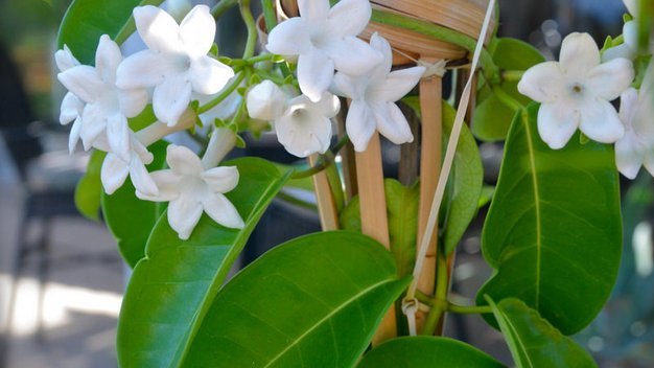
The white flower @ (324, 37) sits 468 mm from the camera.
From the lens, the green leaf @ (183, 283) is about 507 mm away.
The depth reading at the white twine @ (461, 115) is 482 mm.
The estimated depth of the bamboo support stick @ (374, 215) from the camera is 528 mm.
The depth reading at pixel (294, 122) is 491 mm.
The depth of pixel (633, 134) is 493 mm.
